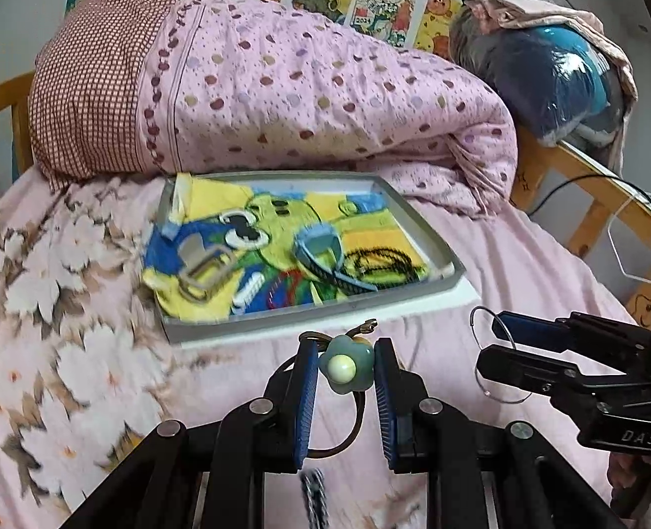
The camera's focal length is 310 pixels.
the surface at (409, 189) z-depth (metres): 0.545
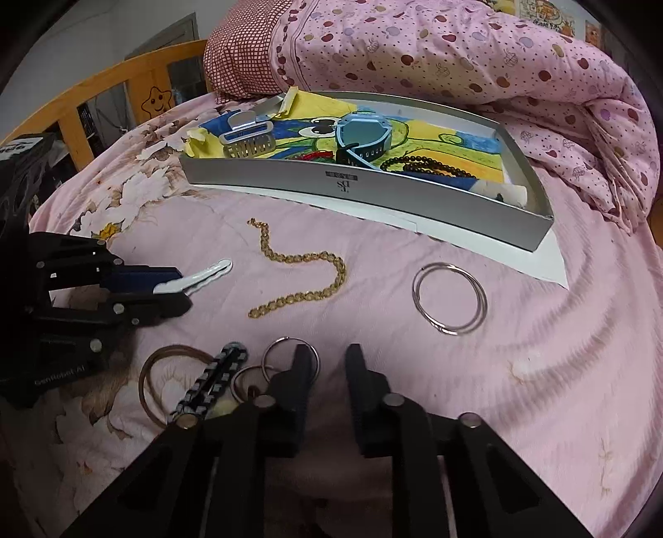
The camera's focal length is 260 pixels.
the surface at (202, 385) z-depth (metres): 0.106
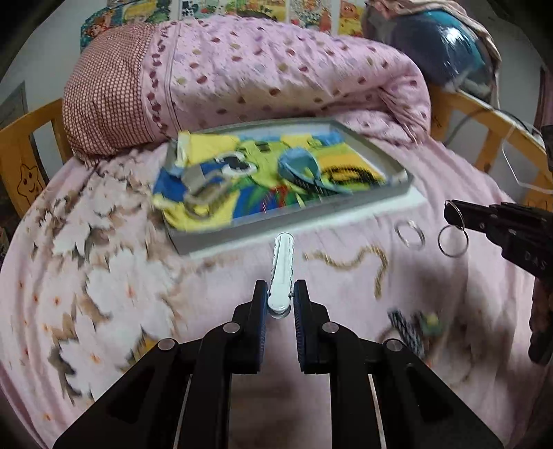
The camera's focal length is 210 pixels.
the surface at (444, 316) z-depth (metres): 0.155
